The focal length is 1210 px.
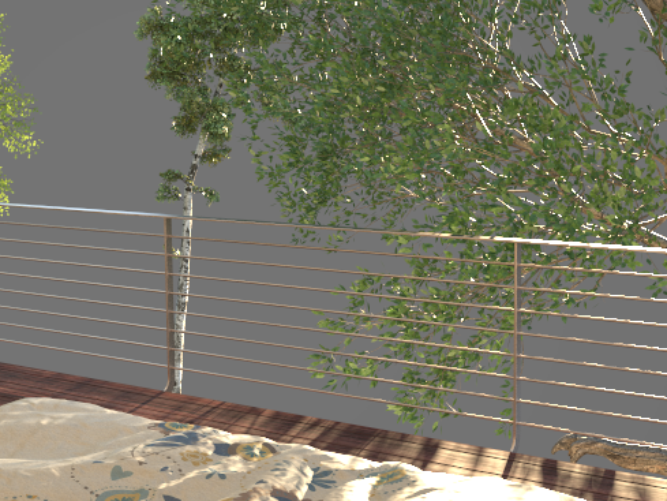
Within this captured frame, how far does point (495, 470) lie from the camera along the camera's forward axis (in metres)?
4.17

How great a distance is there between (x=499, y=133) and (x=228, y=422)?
6941 mm

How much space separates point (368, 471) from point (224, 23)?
2293 centimetres

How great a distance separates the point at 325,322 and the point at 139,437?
6.57m

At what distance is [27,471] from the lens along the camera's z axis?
2297 millimetres

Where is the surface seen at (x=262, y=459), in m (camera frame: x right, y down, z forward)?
(-0.14, 0.42, 2.45)

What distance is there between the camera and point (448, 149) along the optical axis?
7.06 metres

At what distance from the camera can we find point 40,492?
87.5 inches

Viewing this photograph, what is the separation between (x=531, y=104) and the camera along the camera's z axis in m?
7.04

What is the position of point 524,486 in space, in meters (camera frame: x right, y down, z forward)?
(0.35, 0.43, 2.22)

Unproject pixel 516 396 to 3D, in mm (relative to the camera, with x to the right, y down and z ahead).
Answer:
(662, 528, 4392)

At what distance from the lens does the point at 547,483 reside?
4.03 meters

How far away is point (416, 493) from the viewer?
2.18 m

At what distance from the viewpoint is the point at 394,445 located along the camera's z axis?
446cm

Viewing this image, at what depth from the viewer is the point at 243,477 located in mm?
2308
